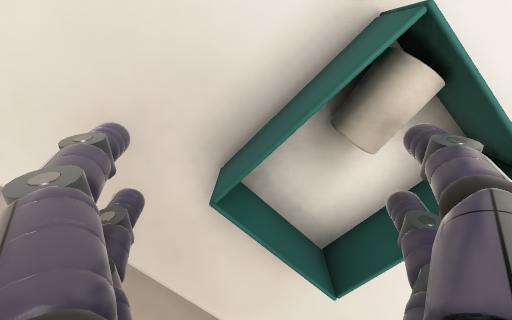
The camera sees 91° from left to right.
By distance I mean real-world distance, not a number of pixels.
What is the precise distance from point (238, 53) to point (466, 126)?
18.0 centimetres

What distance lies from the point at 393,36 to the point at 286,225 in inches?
6.71

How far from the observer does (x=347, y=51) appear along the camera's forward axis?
6.60 inches

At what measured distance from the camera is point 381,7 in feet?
0.553

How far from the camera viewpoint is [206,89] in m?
0.194

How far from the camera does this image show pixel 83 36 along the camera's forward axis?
0.592 ft

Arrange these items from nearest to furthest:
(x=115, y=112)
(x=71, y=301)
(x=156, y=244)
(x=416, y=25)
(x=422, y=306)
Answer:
1. (x=71, y=301)
2. (x=422, y=306)
3. (x=416, y=25)
4. (x=115, y=112)
5. (x=156, y=244)

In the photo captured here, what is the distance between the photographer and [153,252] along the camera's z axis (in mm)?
267

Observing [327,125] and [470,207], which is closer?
[470,207]

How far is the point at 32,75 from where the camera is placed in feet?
0.632

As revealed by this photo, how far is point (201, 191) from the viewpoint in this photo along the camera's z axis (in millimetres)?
233

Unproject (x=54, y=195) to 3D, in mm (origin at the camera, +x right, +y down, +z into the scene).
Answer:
(-57, 10, 71)

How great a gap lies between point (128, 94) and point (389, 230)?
243 mm

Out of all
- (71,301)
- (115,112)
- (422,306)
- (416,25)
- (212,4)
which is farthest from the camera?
(115,112)

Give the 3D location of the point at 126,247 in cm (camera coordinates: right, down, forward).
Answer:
(-6.4, 4.3, 12.4)

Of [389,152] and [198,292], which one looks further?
[198,292]

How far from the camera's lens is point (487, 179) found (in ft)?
0.258

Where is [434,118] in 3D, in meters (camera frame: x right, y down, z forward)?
(0.142, -0.033, 0.199)

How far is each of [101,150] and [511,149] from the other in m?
0.237

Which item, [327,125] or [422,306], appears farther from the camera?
[327,125]

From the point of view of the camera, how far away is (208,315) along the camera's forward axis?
464 mm

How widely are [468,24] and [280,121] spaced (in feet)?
0.474

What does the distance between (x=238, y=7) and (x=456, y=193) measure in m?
0.165
